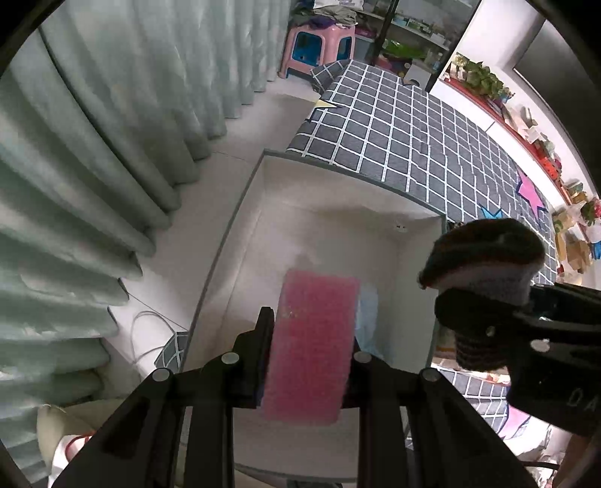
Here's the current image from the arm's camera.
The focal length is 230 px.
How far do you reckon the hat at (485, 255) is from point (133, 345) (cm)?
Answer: 101.7 centimeters
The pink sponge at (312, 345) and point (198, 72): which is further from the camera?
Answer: point (198, 72)
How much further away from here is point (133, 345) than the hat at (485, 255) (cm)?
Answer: 62.7 centimeters
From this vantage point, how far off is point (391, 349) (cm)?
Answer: 24.2 centimeters
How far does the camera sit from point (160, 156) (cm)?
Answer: 65.9 centimeters
